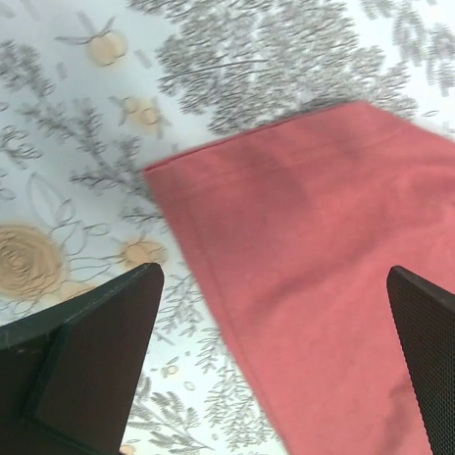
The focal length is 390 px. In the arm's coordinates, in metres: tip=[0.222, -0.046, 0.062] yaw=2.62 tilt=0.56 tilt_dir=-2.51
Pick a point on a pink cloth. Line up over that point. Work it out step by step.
Pink cloth: at (294, 214)
Going straight down, the gripper lands at: (247, 228)
Gap right in the picture ≈ 0.024 m
Gap up in the picture ≈ 0.006 m
Picture right, in the arm's axes = (cos(yaw), sin(yaw)) = (cos(2.62), sin(2.62)) = (-0.867, 0.498)
Picture up, in the arm's axes = (-sin(yaw), cos(yaw)) = (-0.498, -0.867)
Move = gap right × picture right + gap up × picture up = 0.024 × (-0.867, 0.498) + 0.006 × (-0.498, -0.867) = (-0.024, 0.007) m
Goal = tip + move = (0.222, -0.046) + (-0.024, 0.007) = (0.198, -0.039) m
Length of the move = √((-0.024)² + 0.007²) = 0.025 m
Lined up already (within 0.02 m)? 0.025 ≥ 0.02, so no
